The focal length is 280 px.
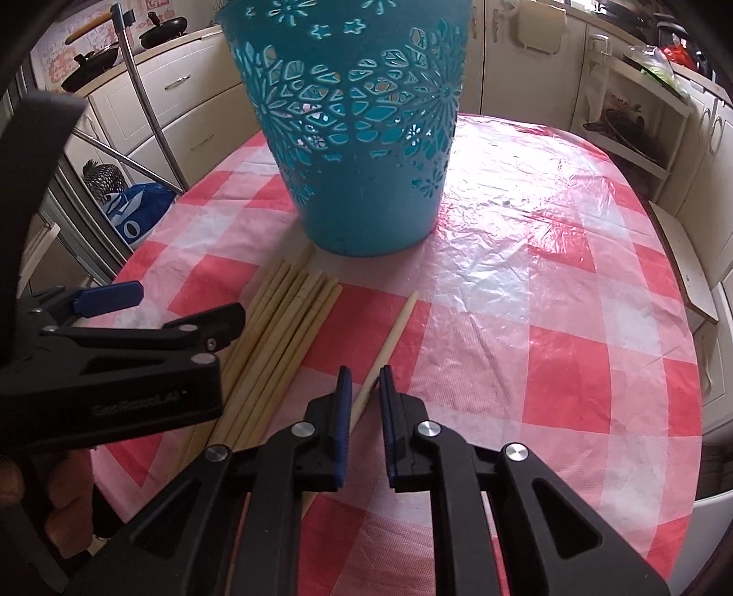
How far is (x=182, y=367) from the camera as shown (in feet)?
0.23

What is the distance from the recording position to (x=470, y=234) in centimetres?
17.8

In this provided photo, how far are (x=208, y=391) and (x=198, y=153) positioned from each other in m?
1.34

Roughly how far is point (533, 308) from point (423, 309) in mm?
65

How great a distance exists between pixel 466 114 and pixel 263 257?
326mm

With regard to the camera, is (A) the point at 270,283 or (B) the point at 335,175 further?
(A) the point at 270,283

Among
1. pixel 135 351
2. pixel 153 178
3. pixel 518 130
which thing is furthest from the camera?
pixel 153 178

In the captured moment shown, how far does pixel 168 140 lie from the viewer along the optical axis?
2.572 ft

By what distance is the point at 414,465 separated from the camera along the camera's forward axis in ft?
0.22

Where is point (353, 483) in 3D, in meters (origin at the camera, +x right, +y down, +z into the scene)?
(-0.006, 0.076, 0.104)

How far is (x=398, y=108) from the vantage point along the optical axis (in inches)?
3.69

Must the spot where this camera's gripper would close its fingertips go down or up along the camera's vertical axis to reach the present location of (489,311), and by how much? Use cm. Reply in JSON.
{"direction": "up", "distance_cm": 3.4}

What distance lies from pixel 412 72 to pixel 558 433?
169 millimetres

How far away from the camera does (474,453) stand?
71 mm

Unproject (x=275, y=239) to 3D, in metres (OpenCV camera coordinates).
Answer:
(-0.066, -0.049, 0.192)

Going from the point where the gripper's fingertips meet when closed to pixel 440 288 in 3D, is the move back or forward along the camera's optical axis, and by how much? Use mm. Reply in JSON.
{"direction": "forward", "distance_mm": 27}

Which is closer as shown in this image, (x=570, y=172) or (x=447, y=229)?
(x=447, y=229)

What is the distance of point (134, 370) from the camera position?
0.06 metres

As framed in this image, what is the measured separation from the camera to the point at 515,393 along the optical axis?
117mm

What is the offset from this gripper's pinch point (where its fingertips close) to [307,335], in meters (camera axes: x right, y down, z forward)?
(-0.033, -0.021, 0.018)

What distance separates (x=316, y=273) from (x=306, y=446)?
0.12 meters

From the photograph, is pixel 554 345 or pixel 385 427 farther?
pixel 554 345

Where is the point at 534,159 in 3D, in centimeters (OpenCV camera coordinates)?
(17.8, -15.7, 23.1)

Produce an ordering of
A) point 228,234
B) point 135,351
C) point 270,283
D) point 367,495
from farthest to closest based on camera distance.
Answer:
point 228,234 > point 270,283 > point 367,495 > point 135,351

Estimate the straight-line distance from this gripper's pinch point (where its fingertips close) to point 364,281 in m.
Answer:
0.06

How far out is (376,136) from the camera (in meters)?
0.10

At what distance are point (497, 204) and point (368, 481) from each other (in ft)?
0.68
